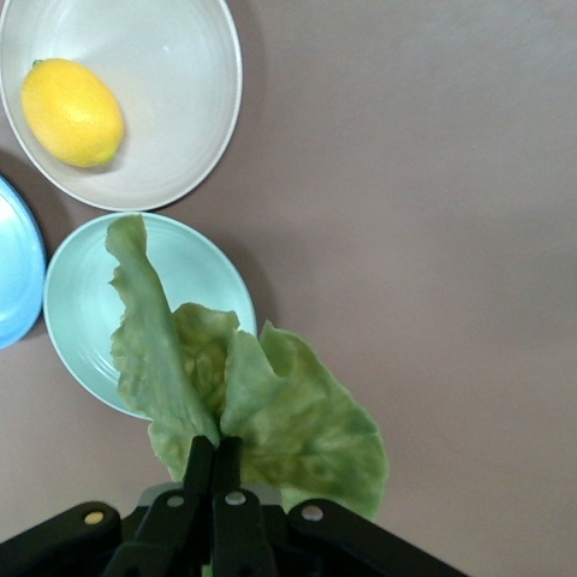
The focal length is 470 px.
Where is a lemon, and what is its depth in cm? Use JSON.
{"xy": [72, 113], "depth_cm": 31.9}
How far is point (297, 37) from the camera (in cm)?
32.7
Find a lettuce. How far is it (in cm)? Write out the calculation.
Pixel: (198, 375)
Edge pixels: (121, 320), (374, 513)
Apparent size = √((374 − 121)² + (513 − 320)²) = 318 px
Actual size ≈ 10.5 cm
Distance = focal length × actual size / apparent size = 470 × 10.5 / 318 = 15.5 cm
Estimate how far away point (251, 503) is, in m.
0.116
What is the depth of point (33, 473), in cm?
52.2
